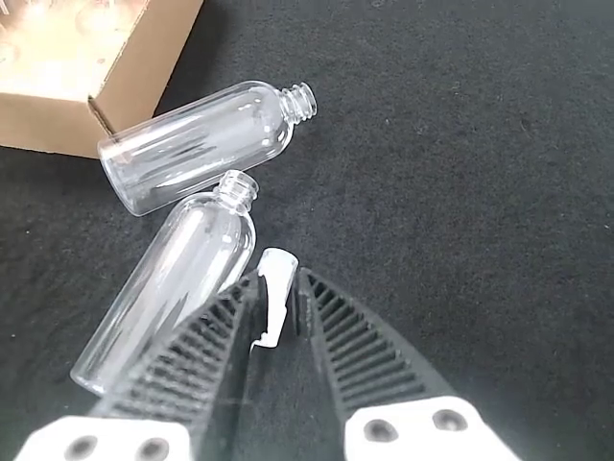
Relative to the camera, the surface at column 213, row 91 sits at a depth of 27.2 cm.
The surface at column 195, row 421 lies at roughly 8.4 cm from the camera.
The camera's distance to the surface at column 134, row 119 comes out to 24.6 cm.
Seen from the camera, the surface at column 533, row 369 lies at a depth of 18.9 cm.
